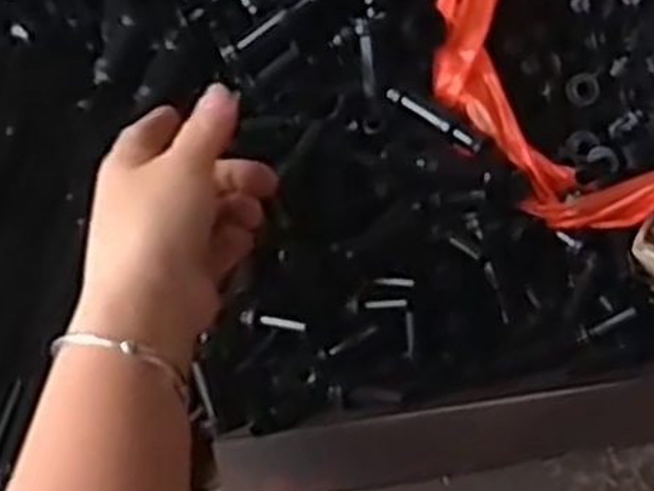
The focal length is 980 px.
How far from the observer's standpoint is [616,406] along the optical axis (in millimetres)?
652

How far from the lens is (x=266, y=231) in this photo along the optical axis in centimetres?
53.1

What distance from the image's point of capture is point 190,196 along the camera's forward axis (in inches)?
16.65

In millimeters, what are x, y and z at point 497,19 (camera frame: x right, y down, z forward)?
(100, -133, 566)

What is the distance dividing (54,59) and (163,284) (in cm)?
23.3

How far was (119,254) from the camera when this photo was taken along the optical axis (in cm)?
40.8

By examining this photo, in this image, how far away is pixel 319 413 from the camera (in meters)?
0.503

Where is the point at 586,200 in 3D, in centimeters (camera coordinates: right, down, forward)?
(14.0, -2.4, 51.3)

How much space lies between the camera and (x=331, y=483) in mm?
498

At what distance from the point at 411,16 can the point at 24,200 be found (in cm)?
23.0

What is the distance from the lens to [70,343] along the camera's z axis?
391mm

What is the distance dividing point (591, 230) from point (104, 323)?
0.264 m

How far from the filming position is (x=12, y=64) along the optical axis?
582 mm

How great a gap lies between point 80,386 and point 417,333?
0.649ft

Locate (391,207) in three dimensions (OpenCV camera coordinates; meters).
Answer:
(0.037, -0.021, 0.546)

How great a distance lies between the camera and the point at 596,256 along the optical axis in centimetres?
51.4
